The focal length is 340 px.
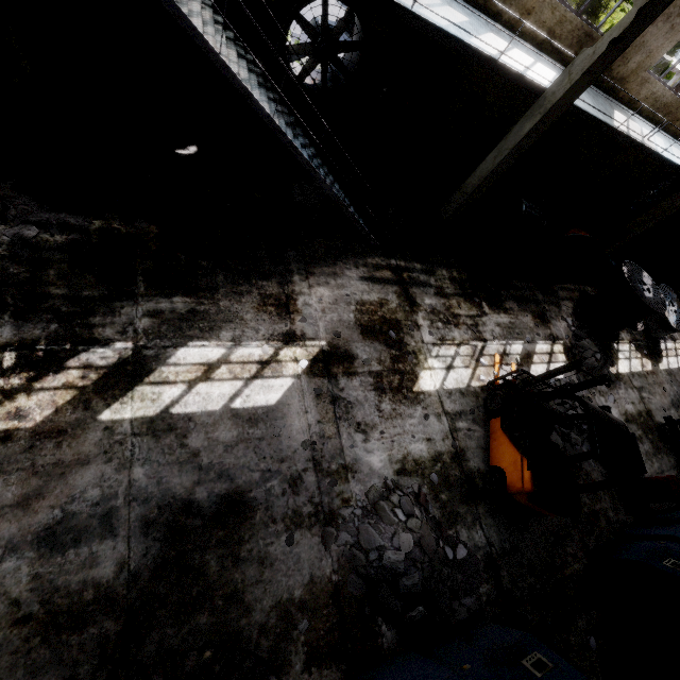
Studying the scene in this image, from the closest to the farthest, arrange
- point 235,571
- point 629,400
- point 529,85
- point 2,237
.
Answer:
point 235,571 → point 2,237 → point 529,85 → point 629,400

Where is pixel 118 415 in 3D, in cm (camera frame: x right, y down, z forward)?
(-323, 111, 496)

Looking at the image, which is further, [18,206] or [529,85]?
[529,85]

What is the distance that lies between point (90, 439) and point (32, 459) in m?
0.62

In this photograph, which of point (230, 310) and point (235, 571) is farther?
point (230, 310)

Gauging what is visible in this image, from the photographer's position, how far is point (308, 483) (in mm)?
5695

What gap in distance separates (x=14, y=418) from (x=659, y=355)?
19.6 metres

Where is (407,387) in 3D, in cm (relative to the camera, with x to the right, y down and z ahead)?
(149, 104, 750)

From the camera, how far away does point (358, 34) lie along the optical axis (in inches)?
343

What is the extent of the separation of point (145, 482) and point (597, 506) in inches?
395

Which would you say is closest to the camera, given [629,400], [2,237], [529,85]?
[2,237]

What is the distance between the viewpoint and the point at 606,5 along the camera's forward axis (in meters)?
23.4

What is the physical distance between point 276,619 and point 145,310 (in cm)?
513

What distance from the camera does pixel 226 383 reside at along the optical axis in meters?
5.85

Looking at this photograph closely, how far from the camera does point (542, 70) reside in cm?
853

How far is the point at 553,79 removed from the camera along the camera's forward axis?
8.63 meters

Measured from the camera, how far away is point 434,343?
333 inches

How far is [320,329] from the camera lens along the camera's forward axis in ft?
23.5

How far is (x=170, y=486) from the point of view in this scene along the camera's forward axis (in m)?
4.86

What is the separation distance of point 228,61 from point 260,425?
5.49m

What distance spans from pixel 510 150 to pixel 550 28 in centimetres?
376

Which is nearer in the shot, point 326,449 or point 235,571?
point 235,571

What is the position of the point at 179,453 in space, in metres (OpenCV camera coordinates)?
(-2.41, 1.69, 5.09)
